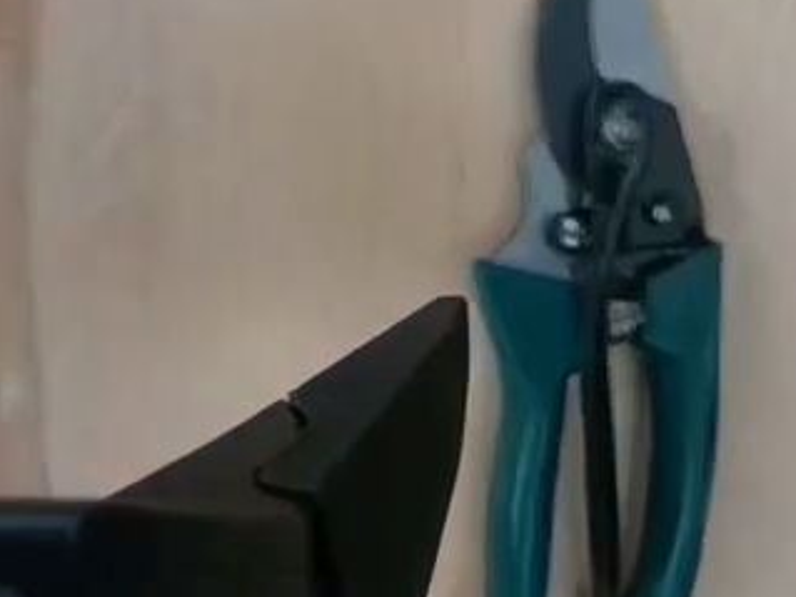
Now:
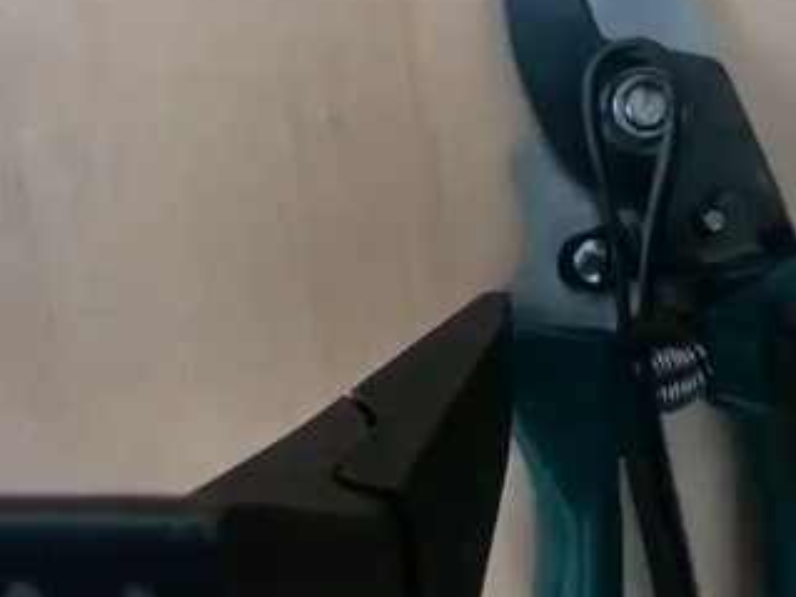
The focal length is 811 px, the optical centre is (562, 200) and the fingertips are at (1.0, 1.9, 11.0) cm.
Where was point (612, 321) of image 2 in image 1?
[578, 277]
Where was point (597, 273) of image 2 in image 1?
[573, 240]
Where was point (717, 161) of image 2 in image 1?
[665, 175]
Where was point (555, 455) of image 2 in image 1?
[526, 364]
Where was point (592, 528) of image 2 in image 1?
[546, 426]
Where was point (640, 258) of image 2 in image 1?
[606, 240]
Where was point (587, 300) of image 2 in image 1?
[562, 259]
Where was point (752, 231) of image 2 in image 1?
[681, 226]
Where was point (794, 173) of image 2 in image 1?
[714, 190]
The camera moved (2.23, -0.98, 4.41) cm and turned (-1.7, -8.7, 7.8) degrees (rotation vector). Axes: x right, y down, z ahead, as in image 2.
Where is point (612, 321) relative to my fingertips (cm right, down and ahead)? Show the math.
Match in image 1: (578, 277)
Lens distortion: small
With the camera's turn undone = (578, 277) rotated by (1.7, 8.7, -7.8) degrees = (711, 242)
Parallax in x = 711 - 612 = 99 px
Pixels from centre = 711 - 562 = 149 px
Depth = (focal length · move right - pixels from centre · move ahead) / parallax = (811 · 2.23 - 149 · 4.41) / 99 = (1808.53 - 657.09) / 99 = 1151.44 / 99 = 11.6 cm
Right of the camera = (x - centre x) · depth / focal length = (612 - 562) · 11.6 / 811 = 0.7 cm
Down from the camera = (y - centre y) · depth / focal length = (321 - 200) · 11.6 / 811 = 1.7 cm
Offset = (right, down, depth) - fingertips = (0.7, 1.7, 11.6) - (1.0, 1.9, 11.0) = (-0.3, -0.2, 0.6) cm
Would closing now pinch that exact spot? maybe
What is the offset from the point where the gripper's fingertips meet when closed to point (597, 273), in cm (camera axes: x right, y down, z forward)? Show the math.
Match in image 1: (573, 240)
Lens distortion: small
With the camera's turn undone = (573, 240) rotated by (1.7, 8.7, -7.8) degrees = (701, 206)
Parallax in x = 701 - 597 = 104 px
Pixels from centre = 701 - 562 = 139 px
Depth = (focal length · move right - pixels from centre · move ahead) / parallax = (811 · 2.23 - 139 · 4.41) / 104 = (1808.53 - 612.99) / 104 = 1195.54 / 104 = 11.5 cm
Right of the camera = (x - centre x) · depth / focal length = (597 - 562) · 11.5 / 811 = 0.5 cm
Down from the camera = (y - centre y) · depth / focal length = (273 - 200) · 11.5 / 811 = 1.0 cm
Offset = (right, down, depth) - fingertips = (0.5, 1.0, 11.5) - (1.0, 1.9, 11.0) = (-0.5, -0.9, 0.5) cm
Would closing now pinch that exact spot? maybe
